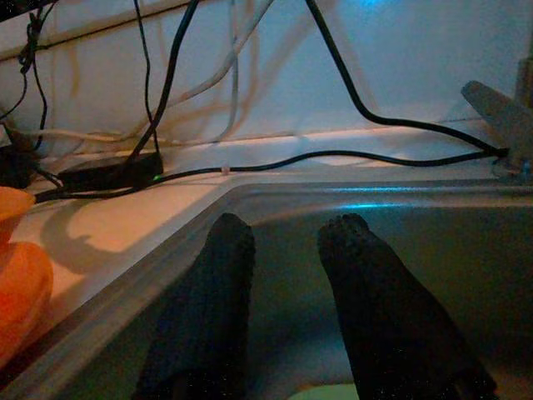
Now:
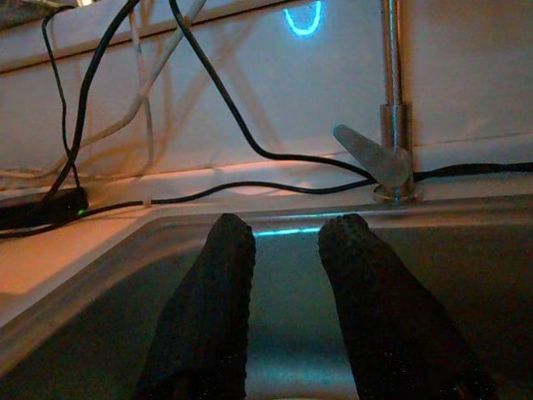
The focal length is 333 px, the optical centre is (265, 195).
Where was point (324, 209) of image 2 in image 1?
[434, 182]
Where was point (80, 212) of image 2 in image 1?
[156, 177]
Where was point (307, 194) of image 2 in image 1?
[405, 166]
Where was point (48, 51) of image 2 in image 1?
[136, 8]
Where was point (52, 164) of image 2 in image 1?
[132, 128]
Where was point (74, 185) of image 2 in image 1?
[152, 150]
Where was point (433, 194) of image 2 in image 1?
out of view
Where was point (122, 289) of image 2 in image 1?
hidden
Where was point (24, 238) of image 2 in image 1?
[107, 200]
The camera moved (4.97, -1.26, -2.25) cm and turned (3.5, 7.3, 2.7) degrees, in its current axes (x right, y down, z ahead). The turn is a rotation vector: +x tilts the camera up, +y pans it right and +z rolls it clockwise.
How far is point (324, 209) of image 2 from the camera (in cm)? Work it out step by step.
Same point in image 1: (434, 182)
Lens distortion: small
Corrected for the turn = (434, 182) rotated by (-3.5, -7.3, -2.7) degrees = (383, 196)
Disparity in x = 383 - 324 = 59 px
Pixels from centre = 383 - 265 = 118 px
Depth = (focal length · move right - pixels from centre · move ahead) / disparity = (333 · 4.97 - 118 · (-2.25)) / 59 = (1655.01 - (-265.5)) / 59 = 1920.51 / 59 = 32.6 cm
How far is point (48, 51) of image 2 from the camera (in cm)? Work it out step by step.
Same point in image 1: (136, 8)
Lens distortion: small
Corrected for the turn = (136, 8) rotated by (-3.5, -7.3, -2.7) degrees = (81, 31)
Disparity in x = 81 - 48 = 33 px
Pixels from centre = 81 - 265 = -184 px
Depth = (focal length · move right - pixels from centre · move ahead) / disparity = (333 · 4.97 - (-184) · (-2.25)) / 33 = (1655.01 - 414) / 33 = 1241.01 / 33 = 37.6 cm
